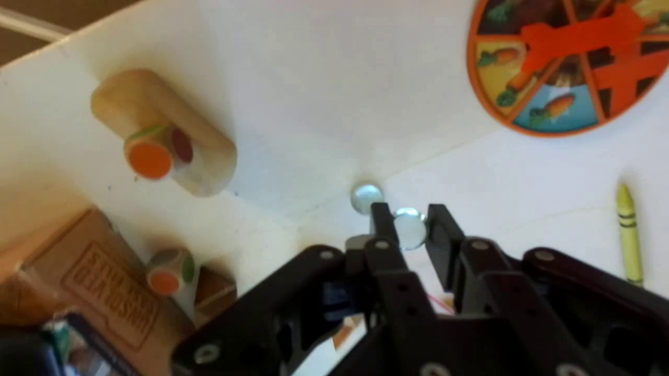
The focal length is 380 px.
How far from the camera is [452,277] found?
136 mm

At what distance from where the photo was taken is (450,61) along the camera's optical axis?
0.178 metres

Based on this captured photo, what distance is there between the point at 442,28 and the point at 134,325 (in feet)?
0.696

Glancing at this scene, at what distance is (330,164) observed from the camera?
201 millimetres

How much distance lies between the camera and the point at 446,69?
17.9cm

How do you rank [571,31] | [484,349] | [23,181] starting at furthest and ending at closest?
[23,181], [571,31], [484,349]

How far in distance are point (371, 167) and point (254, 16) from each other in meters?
0.091

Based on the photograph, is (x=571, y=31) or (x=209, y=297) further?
(x=209, y=297)

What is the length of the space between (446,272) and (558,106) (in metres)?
0.109

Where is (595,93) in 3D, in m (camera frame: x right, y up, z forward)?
(0.123, 0.046, 0.184)

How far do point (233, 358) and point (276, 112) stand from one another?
0.130 m

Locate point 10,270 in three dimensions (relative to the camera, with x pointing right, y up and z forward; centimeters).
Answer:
(-14.1, -3.5, 16.6)

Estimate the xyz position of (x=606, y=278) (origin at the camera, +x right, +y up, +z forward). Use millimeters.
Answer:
(77, -25, 110)

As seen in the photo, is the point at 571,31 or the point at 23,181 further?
the point at 23,181

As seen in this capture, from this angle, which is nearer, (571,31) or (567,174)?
(571,31)

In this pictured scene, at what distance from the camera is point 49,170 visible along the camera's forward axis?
20.0 cm

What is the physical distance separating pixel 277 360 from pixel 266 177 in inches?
5.03

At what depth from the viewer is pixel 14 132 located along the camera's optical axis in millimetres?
191

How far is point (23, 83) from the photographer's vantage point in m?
0.180

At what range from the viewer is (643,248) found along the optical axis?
0.231m

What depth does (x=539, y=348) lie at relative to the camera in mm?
75

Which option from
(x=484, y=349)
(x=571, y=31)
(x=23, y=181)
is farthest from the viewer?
(x=23, y=181)

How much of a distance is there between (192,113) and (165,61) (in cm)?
2.5
